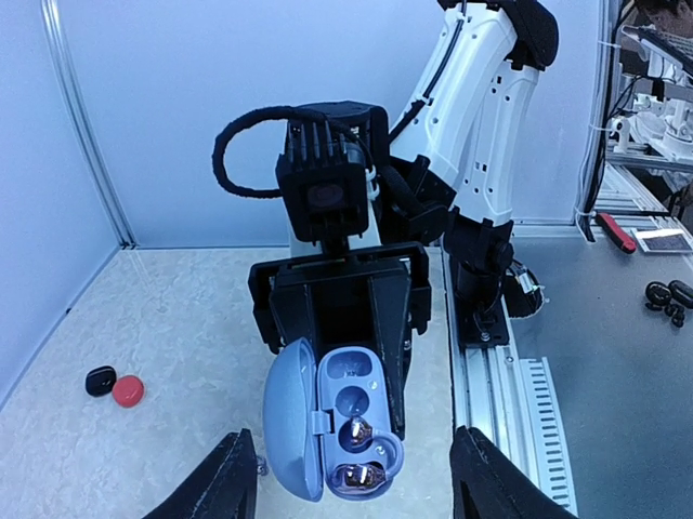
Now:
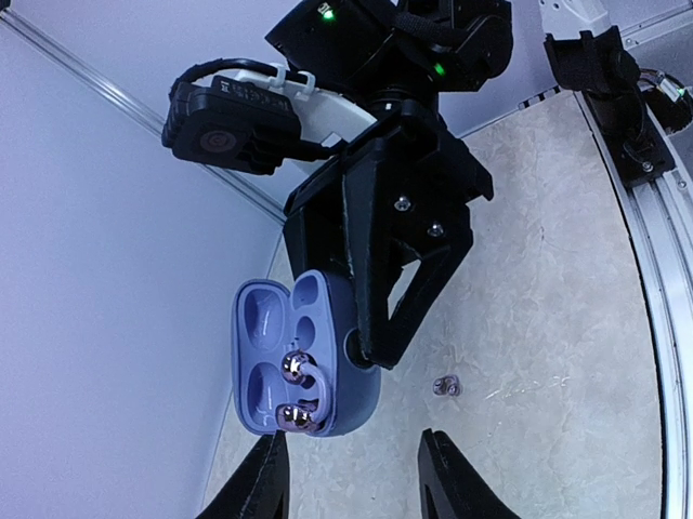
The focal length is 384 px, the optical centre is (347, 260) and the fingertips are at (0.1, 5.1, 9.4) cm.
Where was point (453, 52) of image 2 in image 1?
[406, 218]
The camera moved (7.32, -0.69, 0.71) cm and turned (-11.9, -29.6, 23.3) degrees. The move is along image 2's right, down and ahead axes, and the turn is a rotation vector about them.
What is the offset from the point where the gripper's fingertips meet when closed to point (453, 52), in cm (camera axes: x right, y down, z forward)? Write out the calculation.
Match in image 1: (406, 218)
Lens distortion: too large to triangulate
Estimated depth ≈ 20.1 cm
Right of the camera ≈ 6.3 cm
Down from the camera ≈ -12.5 cm
From the fingertips = (right, down, depth) - fingertips = (6.3, -12.5, 20.1) - (0.1, 5.1, 9.4) = (6.2, -17.6, 10.7) cm
Between the fingers? no
